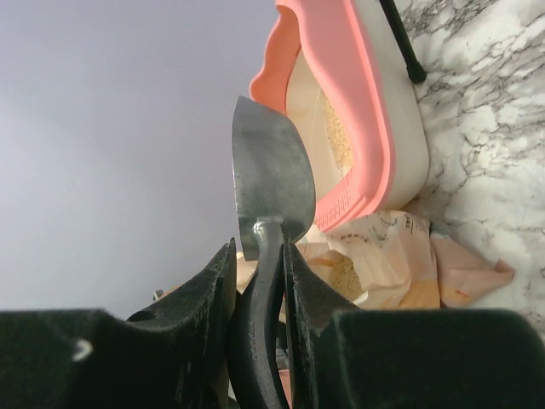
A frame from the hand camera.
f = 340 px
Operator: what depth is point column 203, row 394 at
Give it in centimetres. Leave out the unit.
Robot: 8
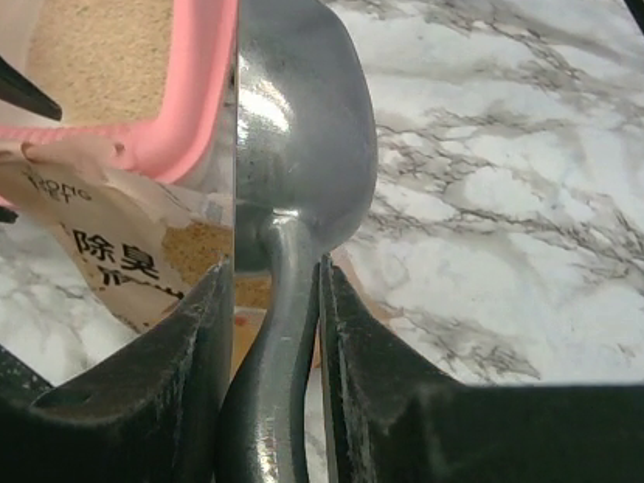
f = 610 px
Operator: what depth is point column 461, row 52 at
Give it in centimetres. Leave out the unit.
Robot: 58
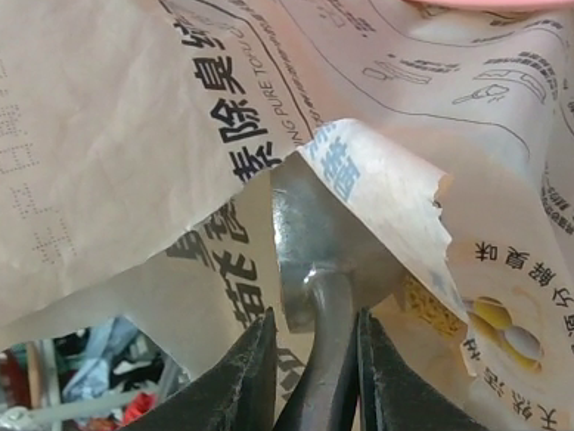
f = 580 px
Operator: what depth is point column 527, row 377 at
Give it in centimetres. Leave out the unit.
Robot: 14
